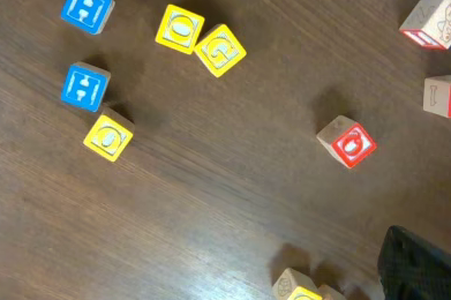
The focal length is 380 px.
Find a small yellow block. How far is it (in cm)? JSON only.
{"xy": [180, 27], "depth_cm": 28.7}
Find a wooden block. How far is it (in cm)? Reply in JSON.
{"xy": [437, 21], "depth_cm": 29.4}
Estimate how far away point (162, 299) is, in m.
0.382
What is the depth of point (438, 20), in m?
0.293
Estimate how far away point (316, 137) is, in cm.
34.6
